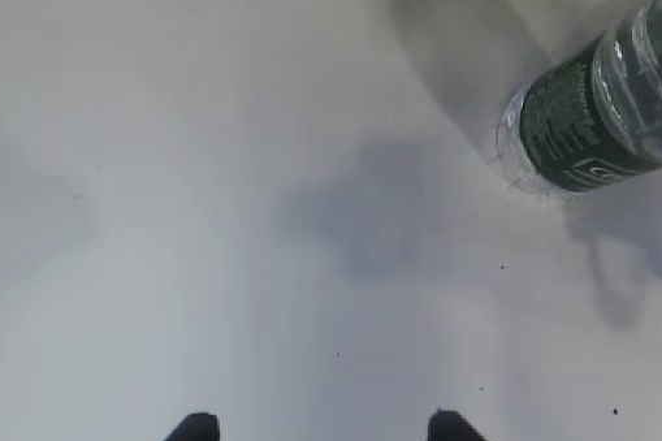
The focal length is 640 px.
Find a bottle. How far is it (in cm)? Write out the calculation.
Location: (637, 106)
Edges: (600, 37), (641, 172)
Apparent size = sqrt((641 - 600)^2 + (172 - 37)^2) = 141 px
Real size: about 5.4 cm
Depth = focal length * real size / apparent size = 640 * 5.4 / 141 = 24.5 cm
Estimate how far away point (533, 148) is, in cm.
28.8
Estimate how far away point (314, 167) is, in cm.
30.8
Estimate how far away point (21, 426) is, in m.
0.280
